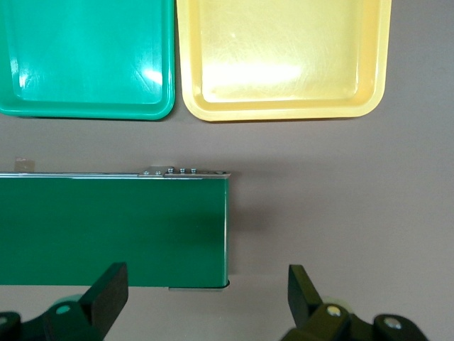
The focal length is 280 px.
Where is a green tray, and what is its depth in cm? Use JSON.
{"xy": [79, 58], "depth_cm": 37.7}
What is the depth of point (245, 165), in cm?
40.4
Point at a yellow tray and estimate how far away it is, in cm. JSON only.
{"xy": [262, 60], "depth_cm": 37.6}
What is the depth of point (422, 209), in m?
0.414
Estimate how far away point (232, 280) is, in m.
0.441
